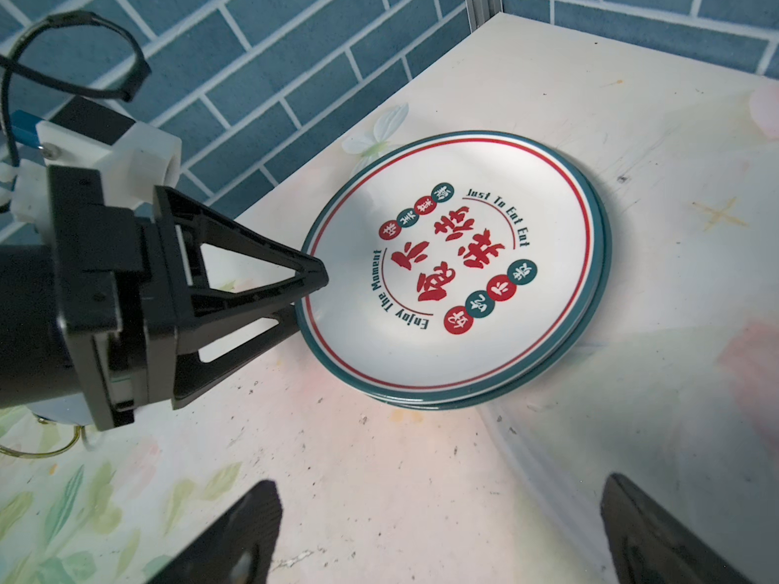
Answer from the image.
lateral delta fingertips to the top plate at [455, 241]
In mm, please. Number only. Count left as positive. -17
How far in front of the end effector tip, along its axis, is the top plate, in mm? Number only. 171
